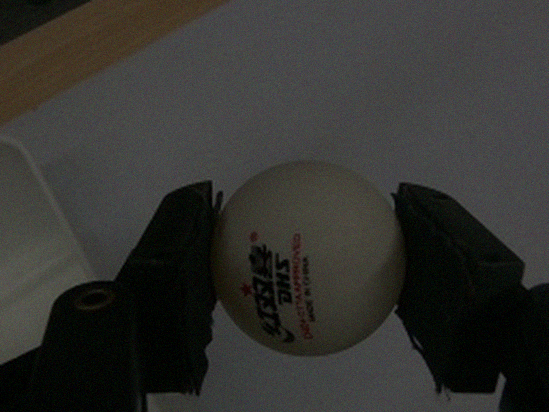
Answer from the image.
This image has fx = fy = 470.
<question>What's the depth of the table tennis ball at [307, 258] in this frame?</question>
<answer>Roughly 8.4 centimetres</answer>
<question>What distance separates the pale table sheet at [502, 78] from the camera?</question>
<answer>Roughly 34.7 centimetres</answer>
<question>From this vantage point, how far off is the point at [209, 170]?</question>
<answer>Roughly 31.3 centimetres</answer>
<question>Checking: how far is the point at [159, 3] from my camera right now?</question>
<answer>Roughly 40.9 centimetres</answer>
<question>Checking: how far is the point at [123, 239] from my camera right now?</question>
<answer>Roughly 29.2 centimetres</answer>
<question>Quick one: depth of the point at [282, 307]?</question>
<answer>Roughly 8.4 centimetres</answer>
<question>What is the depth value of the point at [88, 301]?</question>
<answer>Roughly 7.1 centimetres</answer>
